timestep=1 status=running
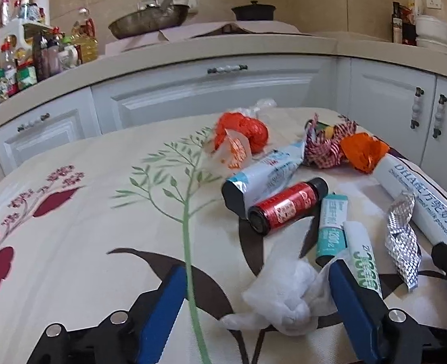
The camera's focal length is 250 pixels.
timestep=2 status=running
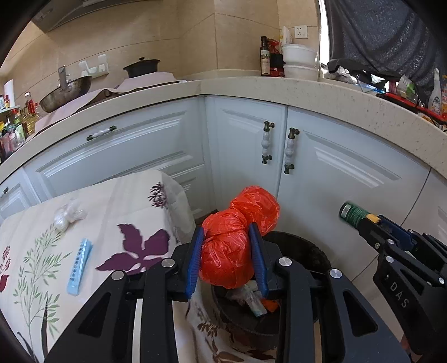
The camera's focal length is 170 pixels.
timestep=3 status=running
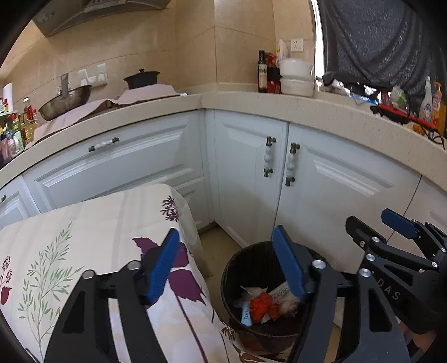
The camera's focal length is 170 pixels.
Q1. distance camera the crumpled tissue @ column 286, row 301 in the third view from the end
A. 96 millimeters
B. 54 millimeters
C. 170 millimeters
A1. A.

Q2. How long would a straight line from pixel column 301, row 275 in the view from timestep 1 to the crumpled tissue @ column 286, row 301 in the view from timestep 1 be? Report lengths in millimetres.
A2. 15 millimeters

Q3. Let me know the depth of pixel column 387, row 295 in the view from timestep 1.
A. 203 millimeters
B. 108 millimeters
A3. B.

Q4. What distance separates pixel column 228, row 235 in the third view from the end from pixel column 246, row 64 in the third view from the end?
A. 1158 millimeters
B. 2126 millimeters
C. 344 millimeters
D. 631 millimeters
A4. D.

